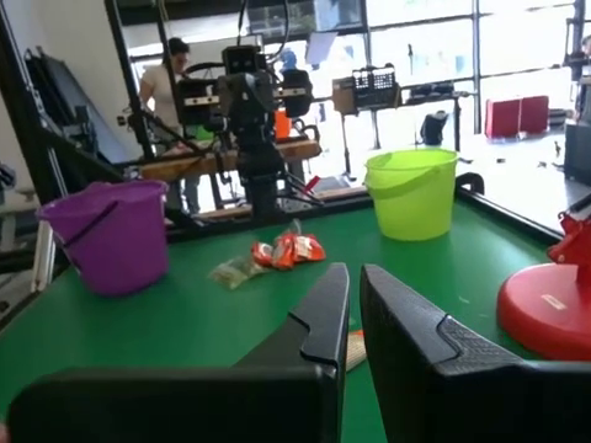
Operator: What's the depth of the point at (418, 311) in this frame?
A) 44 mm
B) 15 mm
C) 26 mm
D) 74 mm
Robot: D
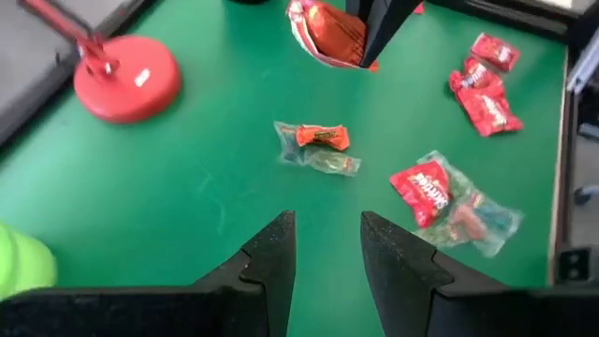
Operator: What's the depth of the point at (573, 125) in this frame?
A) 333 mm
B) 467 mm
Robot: B
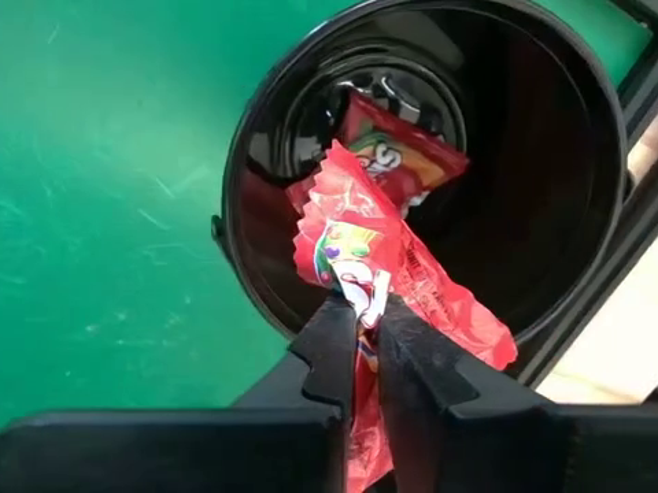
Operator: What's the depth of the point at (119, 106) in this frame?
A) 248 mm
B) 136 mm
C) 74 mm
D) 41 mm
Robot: A
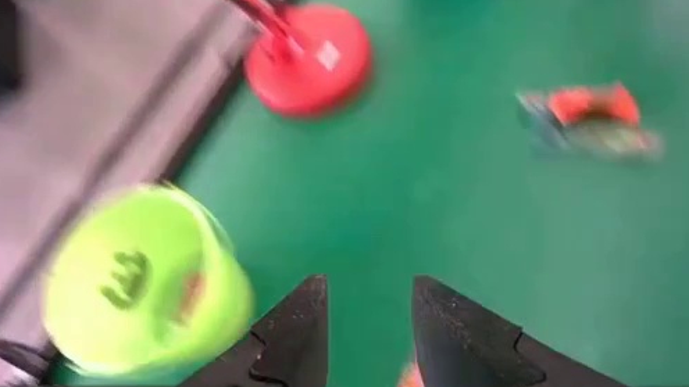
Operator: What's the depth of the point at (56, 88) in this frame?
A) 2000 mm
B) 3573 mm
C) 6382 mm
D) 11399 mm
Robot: A
